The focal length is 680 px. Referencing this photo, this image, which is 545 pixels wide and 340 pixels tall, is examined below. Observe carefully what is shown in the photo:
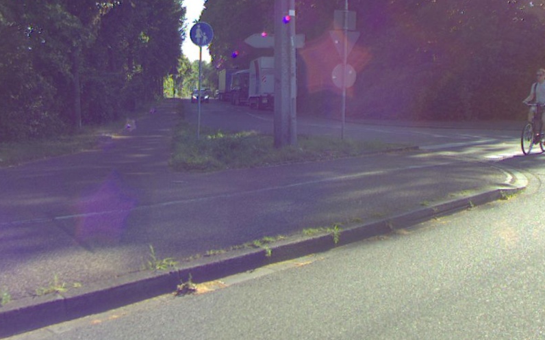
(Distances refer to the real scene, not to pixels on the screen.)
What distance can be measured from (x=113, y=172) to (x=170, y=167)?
145 cm

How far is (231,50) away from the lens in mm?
52549

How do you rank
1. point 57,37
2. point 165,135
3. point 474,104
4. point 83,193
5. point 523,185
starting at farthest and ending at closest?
point 474,104 > point 165,135 > point 57,37 > point 523,185 > point 83,193

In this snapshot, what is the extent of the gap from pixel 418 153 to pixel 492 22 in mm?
19233

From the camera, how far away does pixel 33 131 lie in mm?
18485

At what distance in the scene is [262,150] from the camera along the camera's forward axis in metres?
13.7

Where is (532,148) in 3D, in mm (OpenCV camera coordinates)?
(5757, -536, 16371)

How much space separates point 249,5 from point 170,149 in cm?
3707

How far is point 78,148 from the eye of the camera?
47.1 ft

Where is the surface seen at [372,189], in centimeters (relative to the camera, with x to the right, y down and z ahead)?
(126, 22, 922)

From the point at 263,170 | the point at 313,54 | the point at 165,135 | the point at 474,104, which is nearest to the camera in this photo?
the point at 263,170

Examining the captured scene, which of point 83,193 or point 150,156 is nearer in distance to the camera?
point 83,193

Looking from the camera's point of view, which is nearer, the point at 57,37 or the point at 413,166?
the point at 413,166

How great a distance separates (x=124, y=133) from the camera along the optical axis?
18987 mm

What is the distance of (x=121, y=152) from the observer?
14.0m

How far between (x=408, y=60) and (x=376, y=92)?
233 centimetres

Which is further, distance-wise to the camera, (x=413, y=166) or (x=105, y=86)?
(x=105, y=86)

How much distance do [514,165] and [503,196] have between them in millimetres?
3815

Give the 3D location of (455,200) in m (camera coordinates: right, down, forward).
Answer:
(2.16, 0.32, 8.69)

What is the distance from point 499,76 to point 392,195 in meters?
25.0

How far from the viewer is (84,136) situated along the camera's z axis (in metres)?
16.7

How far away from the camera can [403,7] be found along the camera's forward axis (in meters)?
37.0

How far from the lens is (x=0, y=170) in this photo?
10249 mm
